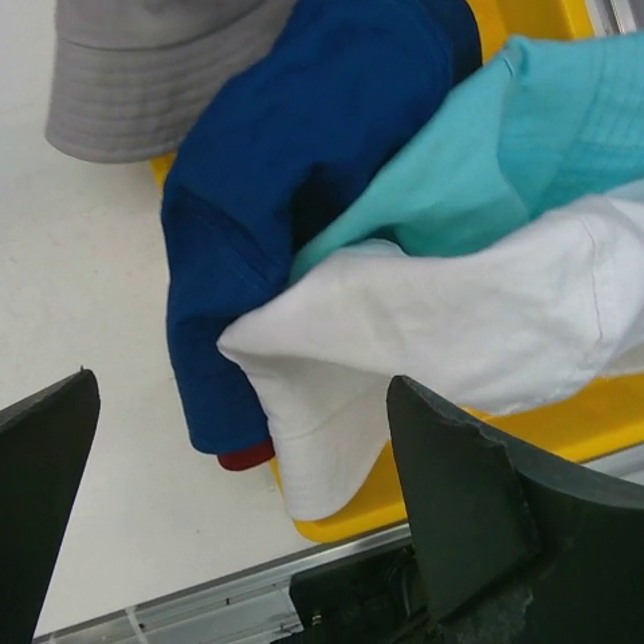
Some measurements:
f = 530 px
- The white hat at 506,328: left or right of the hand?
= right
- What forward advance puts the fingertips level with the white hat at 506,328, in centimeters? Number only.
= 3.6
